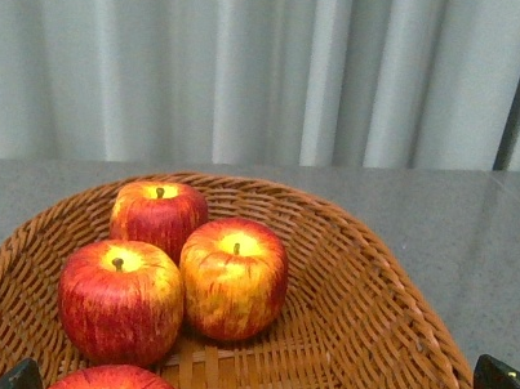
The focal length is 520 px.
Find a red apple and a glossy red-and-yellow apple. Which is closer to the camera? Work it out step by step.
Red apple: at (120, 286), depth: about 26.5 cm
Glossy red-and-yellow apple: at (235, 260), depth: about 29.2 cm
Depths: 26.5 < 29.2
Closer: red apple
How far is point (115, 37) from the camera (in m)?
0.569
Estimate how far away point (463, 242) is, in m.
0.469
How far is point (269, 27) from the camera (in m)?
0.587
